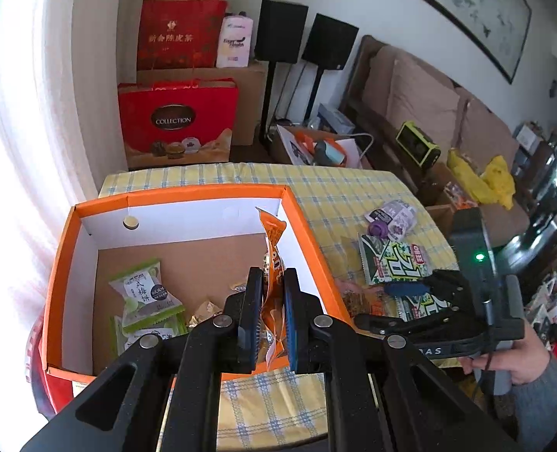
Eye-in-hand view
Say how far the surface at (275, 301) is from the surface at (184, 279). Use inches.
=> Close to 6.5 in.
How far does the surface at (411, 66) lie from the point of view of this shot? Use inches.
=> Estimated at 29.6 in.
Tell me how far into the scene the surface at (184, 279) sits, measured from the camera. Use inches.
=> The camera is 9.6 in from the surface at (184, 279).
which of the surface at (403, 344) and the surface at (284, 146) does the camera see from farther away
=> The surface at (284, 146) is the farther one.
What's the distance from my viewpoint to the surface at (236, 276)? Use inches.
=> Approximately 10.2 in.
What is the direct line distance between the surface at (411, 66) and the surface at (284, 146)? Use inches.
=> My estimate is 29.0 in.
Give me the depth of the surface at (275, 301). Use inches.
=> About 4.5 in.
